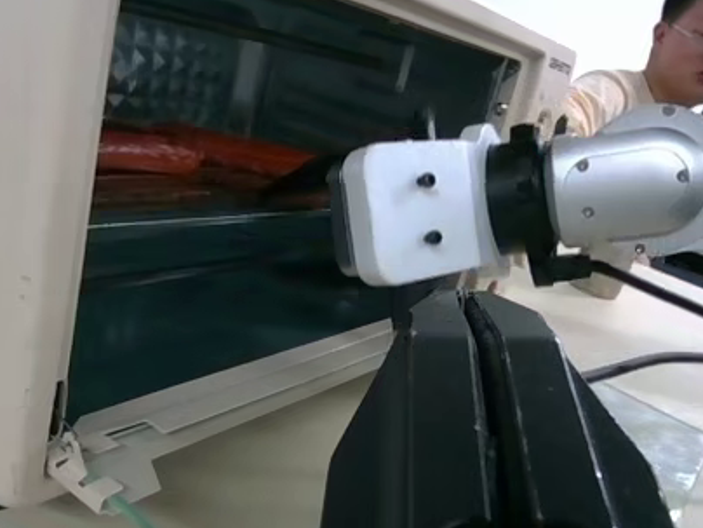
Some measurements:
Input: Can you tell how far the person @ 691,23 is from the camera in m? Tell me briefly.
Output: I'd say 0.978 m.
Input: Tell me the distance from the viewpoint to the spot at 528,464. Answer in m. Tell me briefly.
Output: Somewhere near 0.060 m.
Input: Could you tell me how far apart the person @ 691,23 and the spot at 402,13 really are in m? Tell me briefly.
Output: The distance is about 0.933 m.
Input: What's the distance from my viewpoint to the spot at 463,9 in m? Tell me briefly.
Output: It's roughly 0.250 m from the lens.
Input: Can you tell how much farther the camera is from the spot at 402,13 than from the spot at 56,377 in m? Tell me briefly.
Output: About 0.043 m further away.
Input: The spot at 500,84 is how far from the camera in m? Tell me briefly.
Output: Estimated at 0.351 m.
Input: From where this photo was taken, how far away is the spot at 237,389 in m? Tell me briefly.
Output: The camera is 0.243 m from the spot at 237,389.
